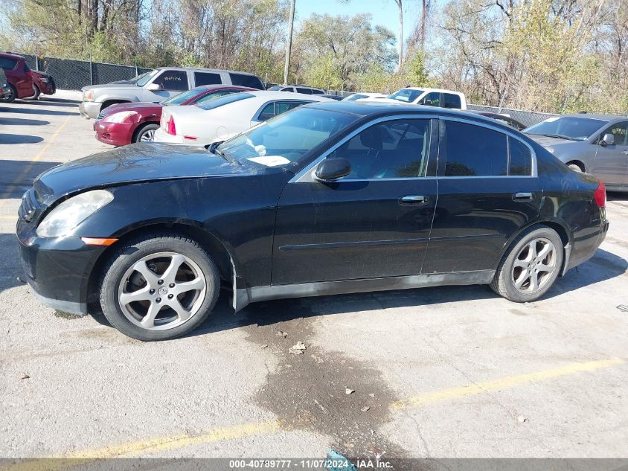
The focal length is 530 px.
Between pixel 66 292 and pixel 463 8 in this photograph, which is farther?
pixel 463 8

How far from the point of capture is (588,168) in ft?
34.1

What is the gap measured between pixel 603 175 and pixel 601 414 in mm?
8495

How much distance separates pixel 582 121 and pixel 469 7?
79.9 feet

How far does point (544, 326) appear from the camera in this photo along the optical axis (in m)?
4.68

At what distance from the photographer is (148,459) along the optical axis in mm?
2637

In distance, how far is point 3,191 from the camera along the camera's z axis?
284 inches

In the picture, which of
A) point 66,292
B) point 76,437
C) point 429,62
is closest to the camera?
point 76,437

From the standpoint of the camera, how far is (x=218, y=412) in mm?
3047

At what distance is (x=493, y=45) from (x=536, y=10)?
7204 millimetres

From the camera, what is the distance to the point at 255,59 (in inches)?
1410

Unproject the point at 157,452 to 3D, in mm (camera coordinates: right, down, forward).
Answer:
(-792, 1095, 2696)

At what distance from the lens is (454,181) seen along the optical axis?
14.6ft

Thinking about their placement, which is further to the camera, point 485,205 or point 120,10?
point 120,10

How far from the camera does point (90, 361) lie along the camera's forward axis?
3.38 meters

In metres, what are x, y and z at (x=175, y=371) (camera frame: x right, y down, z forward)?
(-0.88, 0.86, 3.38)

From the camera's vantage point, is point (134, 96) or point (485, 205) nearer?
point (485, 205)

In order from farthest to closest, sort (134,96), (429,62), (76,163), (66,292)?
(429,62)
(134,96)
(76,163)
(66,292)

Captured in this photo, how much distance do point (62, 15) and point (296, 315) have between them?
35.6 metres

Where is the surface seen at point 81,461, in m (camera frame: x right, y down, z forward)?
(-1.12, 1.09, 2.57)

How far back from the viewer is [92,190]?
3.48 metres

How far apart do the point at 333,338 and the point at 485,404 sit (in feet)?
3.85

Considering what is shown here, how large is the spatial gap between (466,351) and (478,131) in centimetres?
193
